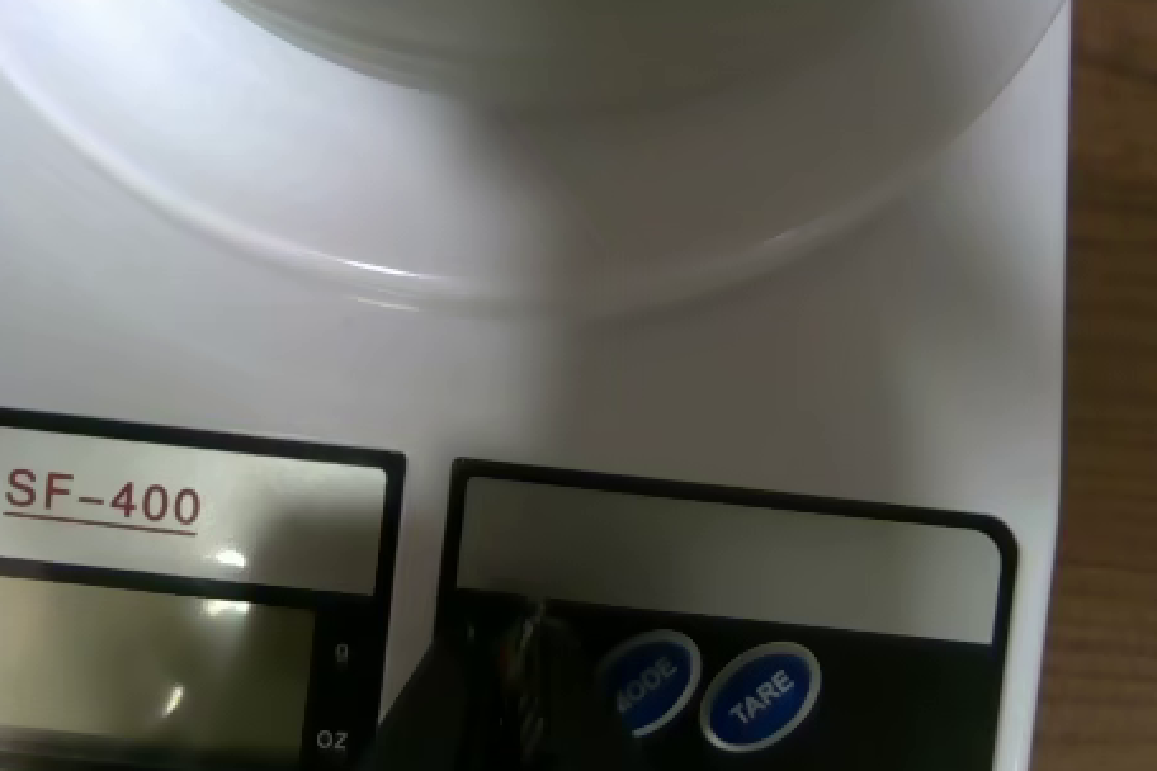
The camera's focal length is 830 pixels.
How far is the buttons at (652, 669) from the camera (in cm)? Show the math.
Real size ≈ 1.1 cm
Edge pixels: (635, 637), (676, 716)
Size in the image = √((676 - 635)² + (716 - 637)²) = 89 px
Distance from the camera = focal length × real size / size in the image = 830 × 1.1 / 89 = 10.3 cm
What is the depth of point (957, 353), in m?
0.10
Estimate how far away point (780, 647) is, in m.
0.10
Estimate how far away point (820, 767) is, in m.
0.10
